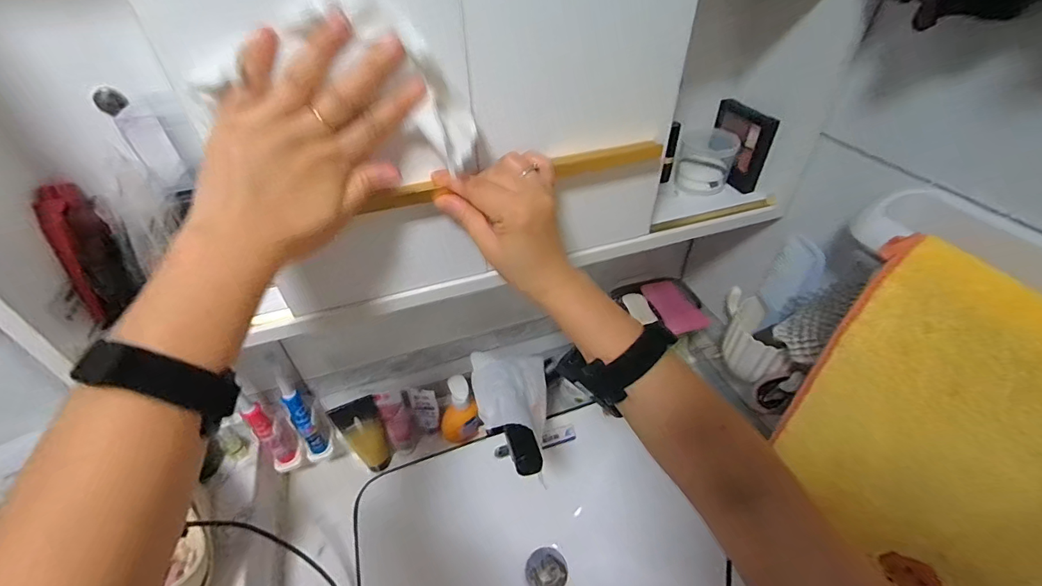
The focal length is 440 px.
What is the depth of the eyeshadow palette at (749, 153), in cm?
51.9
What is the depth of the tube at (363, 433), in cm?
64.7
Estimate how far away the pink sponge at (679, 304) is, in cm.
63.0
